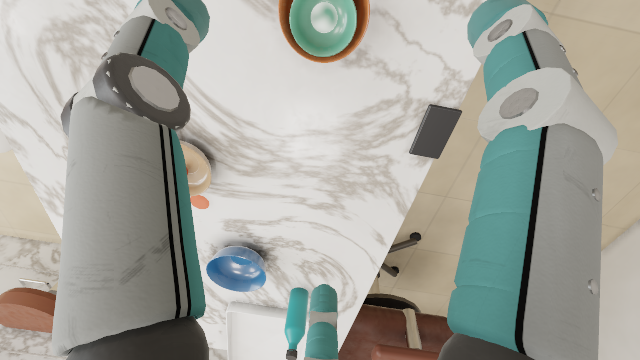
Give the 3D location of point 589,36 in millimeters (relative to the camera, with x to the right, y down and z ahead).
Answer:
(1029, -548, 1090)

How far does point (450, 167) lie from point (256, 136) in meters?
1.222

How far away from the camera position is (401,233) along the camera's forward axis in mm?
1778

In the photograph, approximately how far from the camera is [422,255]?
188.9 centimetres

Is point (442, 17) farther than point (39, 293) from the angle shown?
No

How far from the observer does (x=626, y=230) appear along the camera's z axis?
165.7 centimetres

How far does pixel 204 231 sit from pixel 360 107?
48.9 centimetres

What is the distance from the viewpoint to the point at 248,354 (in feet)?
3.647

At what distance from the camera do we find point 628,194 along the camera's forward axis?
1.509 m

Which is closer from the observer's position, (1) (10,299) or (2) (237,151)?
(2) (237,151)

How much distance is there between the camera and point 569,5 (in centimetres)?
103.6

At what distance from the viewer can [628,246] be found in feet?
5.359

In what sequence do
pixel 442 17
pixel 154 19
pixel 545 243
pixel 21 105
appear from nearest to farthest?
pixel 545 243
pixel 154 19
pixel 442 17
pixel 21 105

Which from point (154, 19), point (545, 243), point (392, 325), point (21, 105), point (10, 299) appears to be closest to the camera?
point (545, 243)

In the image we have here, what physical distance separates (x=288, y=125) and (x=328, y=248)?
13.64 inches

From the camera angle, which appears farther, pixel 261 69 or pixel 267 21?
pixel 261 69

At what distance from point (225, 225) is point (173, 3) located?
659 mm

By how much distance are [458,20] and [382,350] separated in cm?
105.5

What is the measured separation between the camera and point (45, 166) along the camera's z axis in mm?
616

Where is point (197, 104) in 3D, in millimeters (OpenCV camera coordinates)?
(-219, -135, 511)

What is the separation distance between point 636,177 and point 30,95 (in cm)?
232.6

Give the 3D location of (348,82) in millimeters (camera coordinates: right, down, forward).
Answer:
(47, -162, 473)

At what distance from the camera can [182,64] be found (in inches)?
2.91
